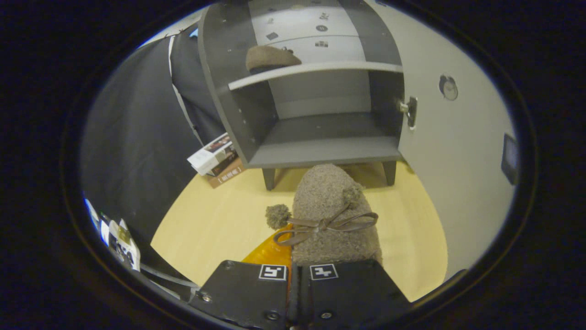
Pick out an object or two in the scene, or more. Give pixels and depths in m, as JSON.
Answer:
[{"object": "brown fuzzy shoe", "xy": [330, 212], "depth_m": 0.118}, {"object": "shoe cabinet", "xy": [316, 91], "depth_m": 0.417}]

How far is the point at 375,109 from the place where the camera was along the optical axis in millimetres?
384

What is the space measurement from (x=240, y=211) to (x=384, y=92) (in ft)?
1.632

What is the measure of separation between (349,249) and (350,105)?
19.15 inches

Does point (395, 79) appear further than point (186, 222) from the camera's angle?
No

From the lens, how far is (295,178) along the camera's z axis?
1.376 feet

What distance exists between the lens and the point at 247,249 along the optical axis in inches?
10.27

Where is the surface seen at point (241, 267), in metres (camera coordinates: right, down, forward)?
(-0.030, 0.061, 0.062)

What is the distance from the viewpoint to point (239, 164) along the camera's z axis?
0.472m

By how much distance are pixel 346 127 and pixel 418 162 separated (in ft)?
0.762

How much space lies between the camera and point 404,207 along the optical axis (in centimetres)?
26.9

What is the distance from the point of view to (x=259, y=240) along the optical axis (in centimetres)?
27.7

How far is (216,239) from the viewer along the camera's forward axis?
28.8 centimetres

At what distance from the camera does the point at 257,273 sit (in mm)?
59

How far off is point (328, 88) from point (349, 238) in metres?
0.474

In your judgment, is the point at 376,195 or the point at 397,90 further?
the point at 376,195

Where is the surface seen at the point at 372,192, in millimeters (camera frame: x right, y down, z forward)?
(184, 60, 329)

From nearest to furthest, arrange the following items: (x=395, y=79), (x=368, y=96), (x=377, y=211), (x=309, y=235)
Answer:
(x=309, y=235) < (x=395, y=79) < (x=377, y=211) < (x=368, y=96)
